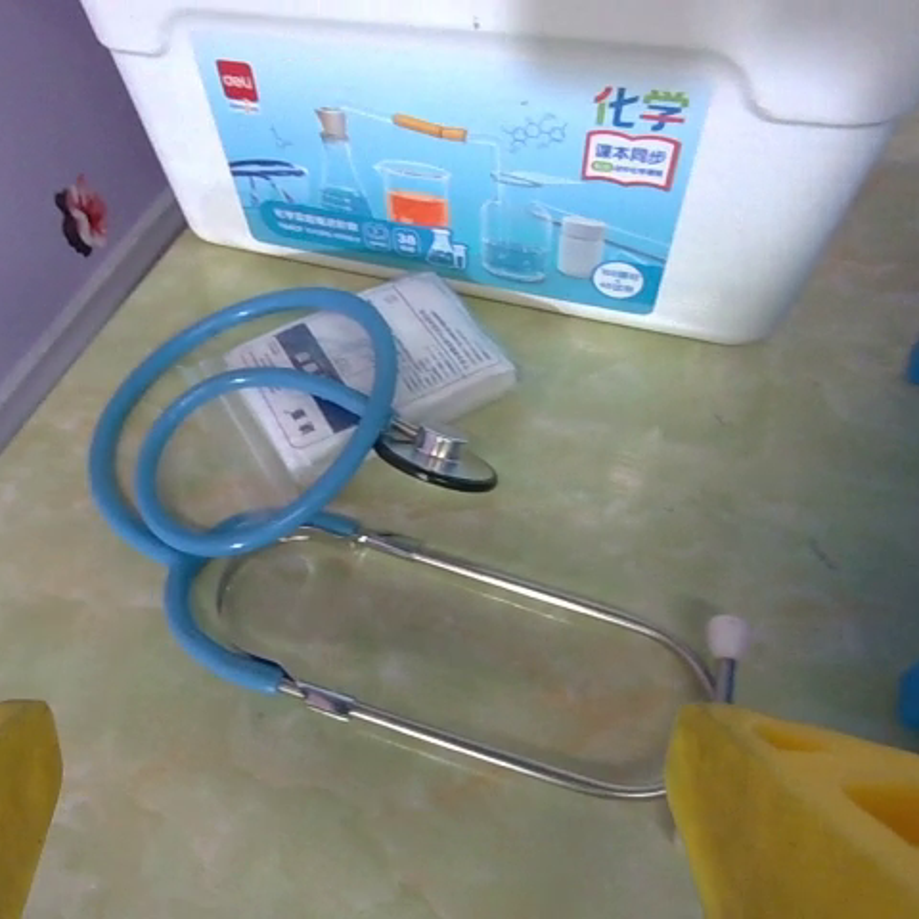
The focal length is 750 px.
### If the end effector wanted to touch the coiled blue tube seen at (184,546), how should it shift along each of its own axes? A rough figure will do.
62 mm left, then 81 mm down, then 142 mm forward.

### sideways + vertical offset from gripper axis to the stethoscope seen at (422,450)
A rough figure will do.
20 mm right, then 52 mm down.

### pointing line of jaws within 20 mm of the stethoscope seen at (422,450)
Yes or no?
No.

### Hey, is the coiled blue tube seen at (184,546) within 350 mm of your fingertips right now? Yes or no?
Yes.

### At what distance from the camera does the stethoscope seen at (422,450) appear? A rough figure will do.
~261 mm.

